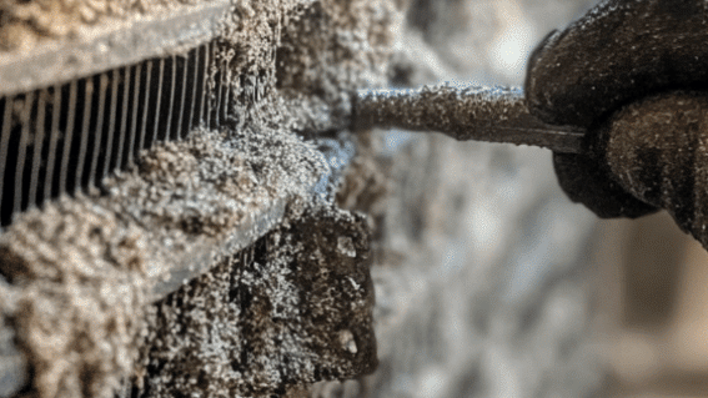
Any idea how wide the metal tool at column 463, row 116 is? roughly 1.1cm
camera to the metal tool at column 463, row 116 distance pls roughly 47.5cm
